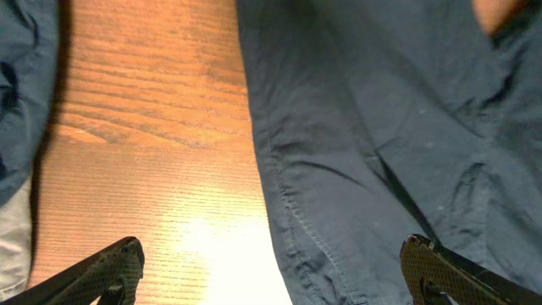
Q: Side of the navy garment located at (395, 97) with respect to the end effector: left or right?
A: right
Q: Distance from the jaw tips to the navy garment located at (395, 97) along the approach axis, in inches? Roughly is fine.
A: approximately 8 in
